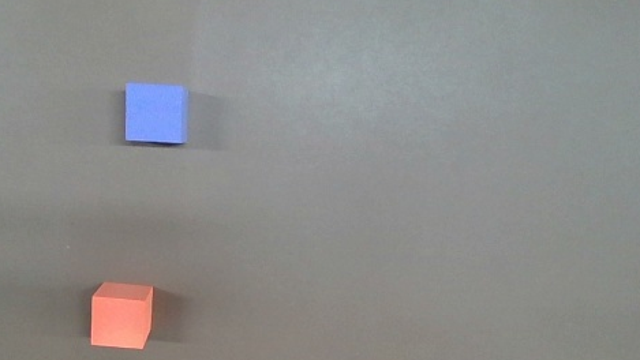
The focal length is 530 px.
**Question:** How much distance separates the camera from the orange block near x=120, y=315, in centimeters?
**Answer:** 61.5 cm

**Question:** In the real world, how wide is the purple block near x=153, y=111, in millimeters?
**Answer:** 69 mm

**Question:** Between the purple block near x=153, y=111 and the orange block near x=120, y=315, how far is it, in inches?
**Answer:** 9.3 in

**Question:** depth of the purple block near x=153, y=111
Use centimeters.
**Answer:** 56.5 cm

